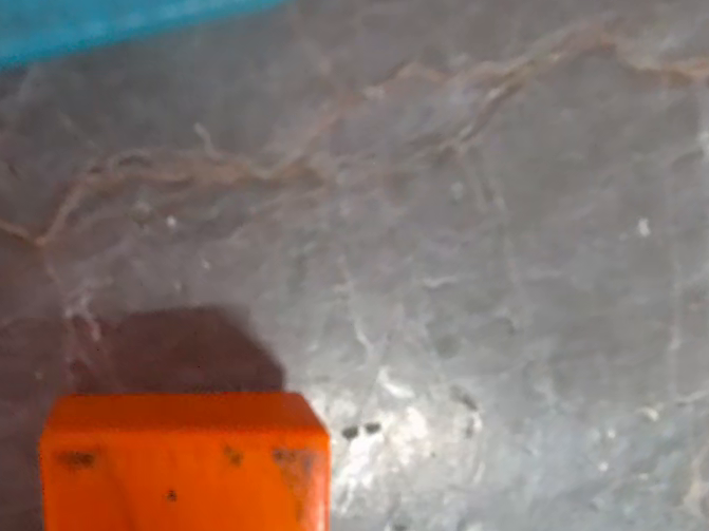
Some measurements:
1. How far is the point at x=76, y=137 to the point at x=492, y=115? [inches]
Straight line: 1.8 in.
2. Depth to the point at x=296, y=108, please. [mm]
79 mm from the camera.
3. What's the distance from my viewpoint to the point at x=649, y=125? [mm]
Close to 94 mm.
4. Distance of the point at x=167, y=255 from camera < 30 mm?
no
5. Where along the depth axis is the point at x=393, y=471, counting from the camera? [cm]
About 9.2 cm from the camera.
